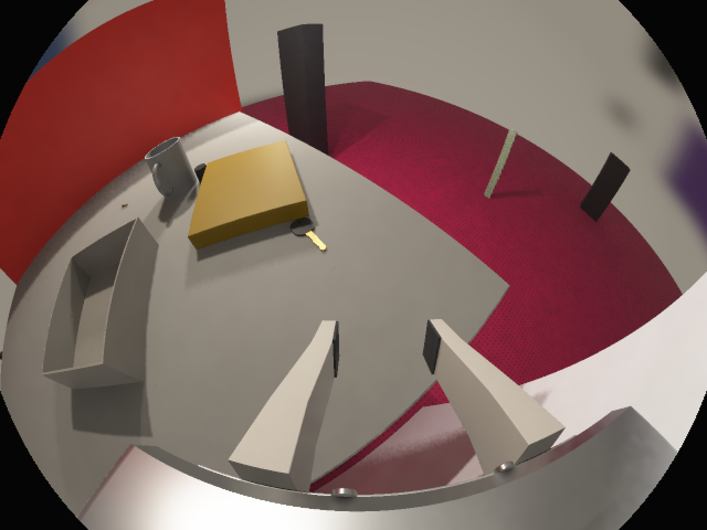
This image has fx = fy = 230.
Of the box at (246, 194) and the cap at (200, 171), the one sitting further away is the cap.
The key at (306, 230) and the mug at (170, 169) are 28 cm apart.
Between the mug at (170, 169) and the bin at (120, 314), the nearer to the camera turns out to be the bin.
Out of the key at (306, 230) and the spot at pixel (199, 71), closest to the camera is the key at (306, 230).
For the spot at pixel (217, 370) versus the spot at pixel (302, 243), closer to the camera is the spot at pixel (217, 370).
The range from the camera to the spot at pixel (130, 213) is 32 cm.
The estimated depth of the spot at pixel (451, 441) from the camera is 33 cm.
